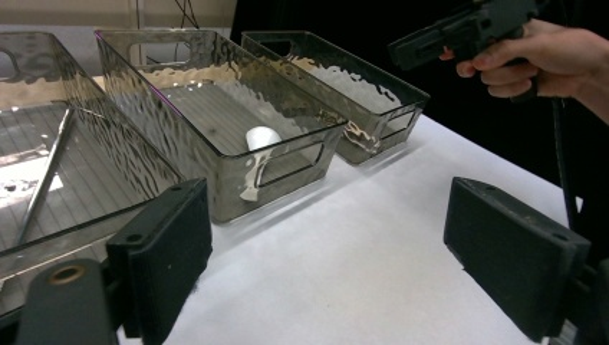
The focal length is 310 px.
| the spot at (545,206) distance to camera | 43.9 cm |
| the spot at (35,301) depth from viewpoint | 5.0 cm |
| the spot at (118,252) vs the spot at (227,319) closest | The spot at (118,252) |
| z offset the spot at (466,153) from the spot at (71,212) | 26.9 cm |
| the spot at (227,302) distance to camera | 21.9 cm |
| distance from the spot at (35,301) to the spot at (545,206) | 55.0 cm |
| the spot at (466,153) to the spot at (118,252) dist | 54.5 cm |
